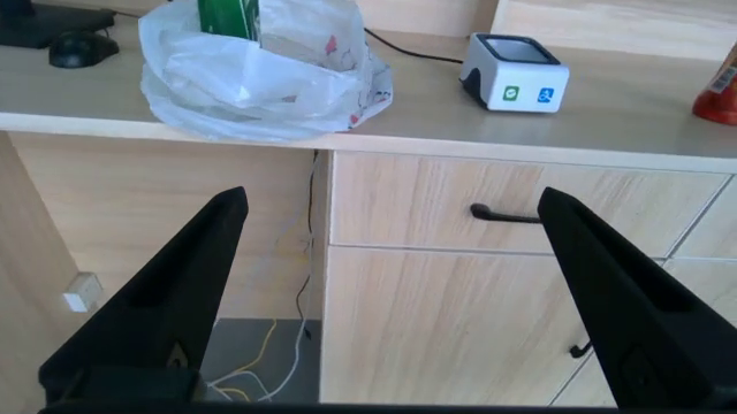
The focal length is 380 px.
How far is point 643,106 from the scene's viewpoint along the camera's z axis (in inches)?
20.88

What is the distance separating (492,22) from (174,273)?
73.5 centimetres

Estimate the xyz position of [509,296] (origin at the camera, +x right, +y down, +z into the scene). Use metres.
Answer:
(0.199, 0.121, 0.527)

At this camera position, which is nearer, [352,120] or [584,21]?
[352,120]

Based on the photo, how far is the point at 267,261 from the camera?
3.532ft

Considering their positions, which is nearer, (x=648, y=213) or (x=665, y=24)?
(x=648, y=213)

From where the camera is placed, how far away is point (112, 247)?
1050 mm

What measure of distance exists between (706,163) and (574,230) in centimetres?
43.2

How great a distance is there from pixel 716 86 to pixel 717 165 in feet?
0.540

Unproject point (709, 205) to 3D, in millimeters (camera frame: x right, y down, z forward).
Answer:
(415, -7, 451)

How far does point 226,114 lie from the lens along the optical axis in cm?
30.8

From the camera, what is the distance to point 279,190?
3.068 ft

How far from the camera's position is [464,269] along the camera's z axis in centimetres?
49.2

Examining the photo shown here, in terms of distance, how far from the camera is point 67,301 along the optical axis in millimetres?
1058

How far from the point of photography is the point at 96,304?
113.6cm

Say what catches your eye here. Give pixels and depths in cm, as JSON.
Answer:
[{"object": "drawer fronts", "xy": [438, 213], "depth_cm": 43.4}]

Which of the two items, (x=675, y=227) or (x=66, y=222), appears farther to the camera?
(x=66, y=222)

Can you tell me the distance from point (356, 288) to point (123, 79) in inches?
15.08
